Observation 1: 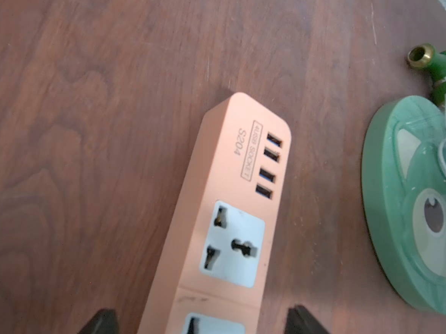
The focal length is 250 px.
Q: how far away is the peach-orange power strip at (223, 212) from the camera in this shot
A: About 12.5 cm.
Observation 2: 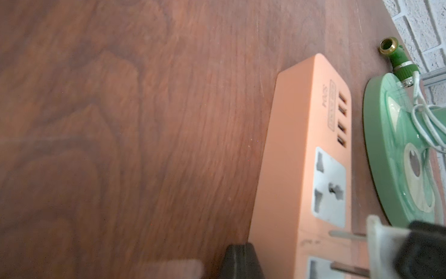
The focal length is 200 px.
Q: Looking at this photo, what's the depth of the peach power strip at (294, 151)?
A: About 10.0 cm.
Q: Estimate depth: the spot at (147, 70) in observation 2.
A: About 8.8 cm.
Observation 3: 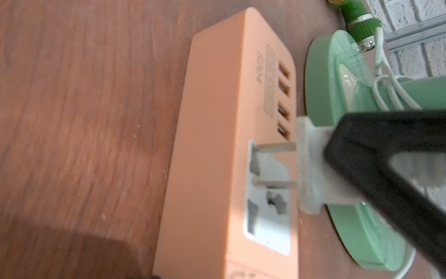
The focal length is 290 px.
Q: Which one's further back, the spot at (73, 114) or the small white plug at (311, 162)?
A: The small white plug at (311, 162).
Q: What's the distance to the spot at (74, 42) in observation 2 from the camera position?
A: About 7.5 cm.
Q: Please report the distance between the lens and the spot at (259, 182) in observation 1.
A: About 13.8 cm.
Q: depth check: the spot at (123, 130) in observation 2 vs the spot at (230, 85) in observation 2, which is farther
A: The spot at (230, 85) in observation 2.
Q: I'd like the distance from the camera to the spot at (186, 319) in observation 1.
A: About 10.7 cm.
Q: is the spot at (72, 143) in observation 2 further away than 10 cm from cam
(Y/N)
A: N.
